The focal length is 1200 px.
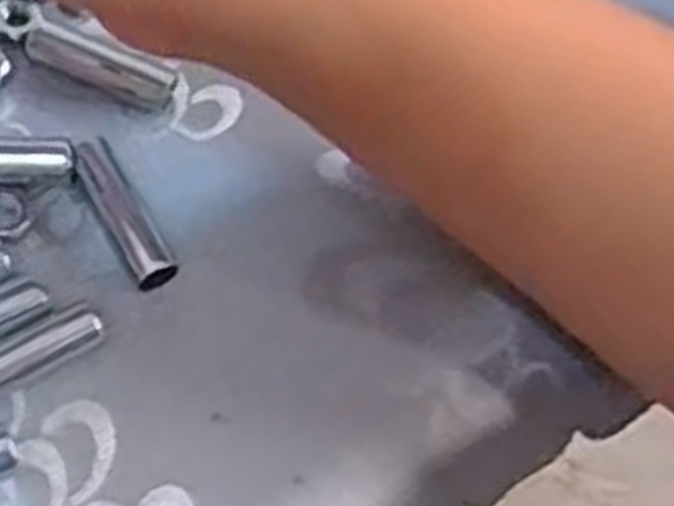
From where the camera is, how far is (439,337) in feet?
0.955

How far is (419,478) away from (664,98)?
9.9 centimetres

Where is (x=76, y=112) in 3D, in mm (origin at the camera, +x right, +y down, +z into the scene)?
(-65, -35, 297)

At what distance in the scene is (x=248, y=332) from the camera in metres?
0.284

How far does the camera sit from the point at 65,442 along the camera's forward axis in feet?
0.859

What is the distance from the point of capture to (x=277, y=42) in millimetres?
226

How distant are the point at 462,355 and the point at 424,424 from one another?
1.8 centimetres

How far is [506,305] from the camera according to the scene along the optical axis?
0.972 ft

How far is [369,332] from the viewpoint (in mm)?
289

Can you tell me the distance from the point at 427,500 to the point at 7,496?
97 millimetres

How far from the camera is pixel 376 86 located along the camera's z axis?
0.774 ft

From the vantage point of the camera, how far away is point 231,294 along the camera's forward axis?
0.941 ft

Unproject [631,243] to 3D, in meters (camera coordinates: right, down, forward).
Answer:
(0.055, -0.003, 0.259)

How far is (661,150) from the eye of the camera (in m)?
0.252

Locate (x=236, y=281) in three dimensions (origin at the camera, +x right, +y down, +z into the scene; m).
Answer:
(-0.024, 0.007, 0.288)

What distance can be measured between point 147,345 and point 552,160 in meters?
0.096

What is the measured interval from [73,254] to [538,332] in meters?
0.108
